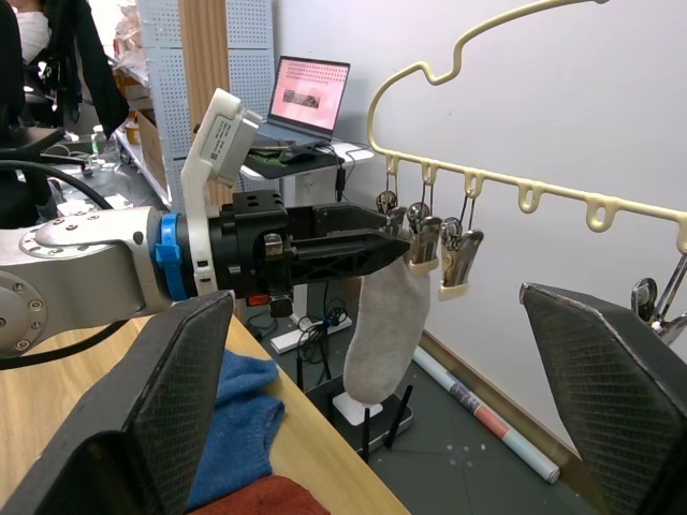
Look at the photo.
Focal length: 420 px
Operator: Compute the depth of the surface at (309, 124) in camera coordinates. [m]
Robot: 1.348
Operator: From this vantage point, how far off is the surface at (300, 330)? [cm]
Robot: 136.0
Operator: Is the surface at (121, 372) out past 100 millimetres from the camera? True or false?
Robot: false
